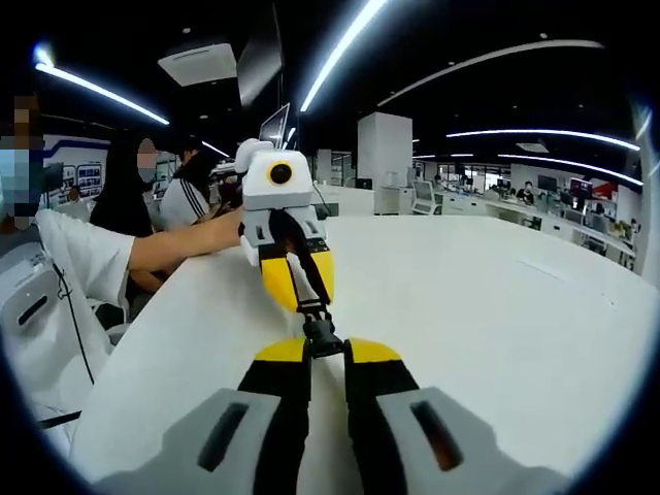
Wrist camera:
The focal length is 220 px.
> Estimate the distance from the camera to the spot at (174, 363). Give it in inches. Reply in plain English.
The estimated depth of the spot at (174, 363) from the camera is 4.5 inches.
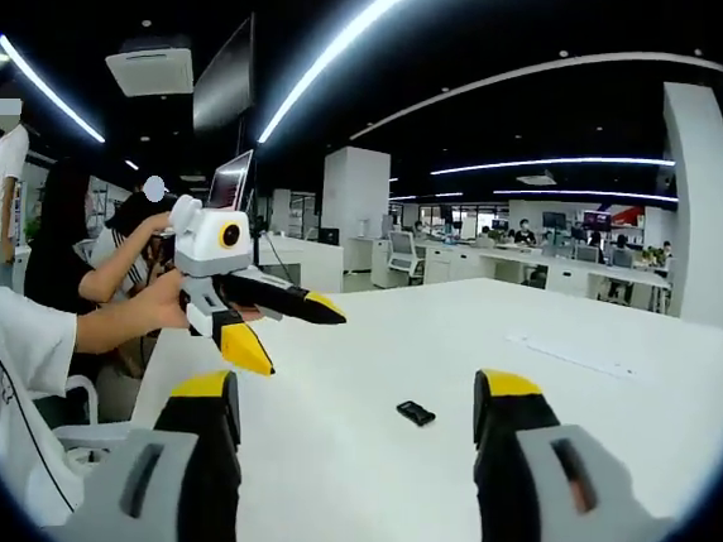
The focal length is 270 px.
> Estimate the distance from the camera to the spot at (379, 475). Give it in inches. Reply in plain English.
The estimated depth of the spot at (379, 475) from the camera is 6.9 inches.
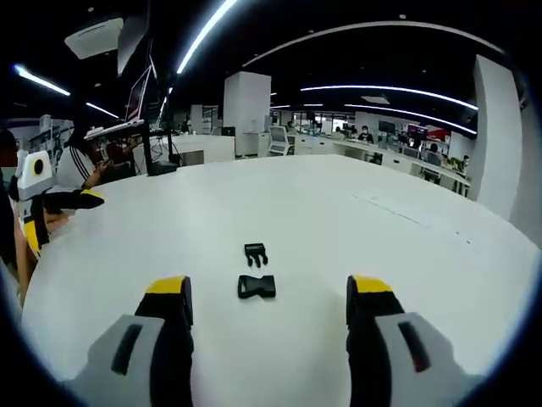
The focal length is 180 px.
> Estimate the distance from the camera to the spot at (325, 114). Give it in inches. Reply in plain English.
The estimated depth of the spot at (325, 114) from the camera is 202.5 inches.
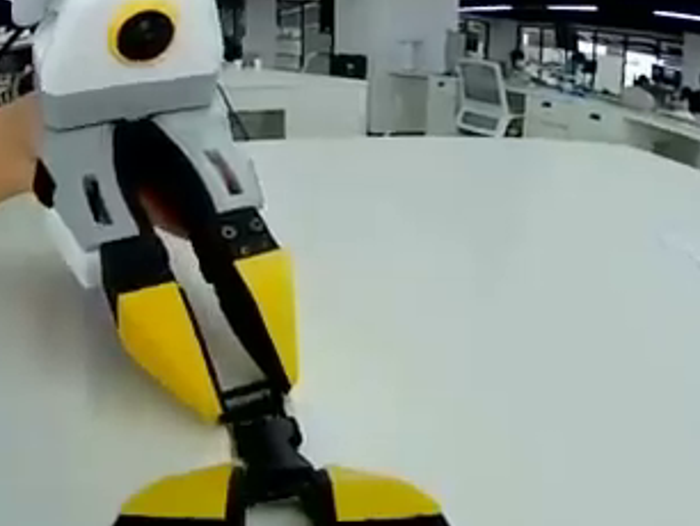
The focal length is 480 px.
> Estimate the distance from the camera to the spot at (534, 204). Give it in inches. Reply in plain English.
The estimated depth of the spot at (534, 204) from the camera is 17.0 inches.
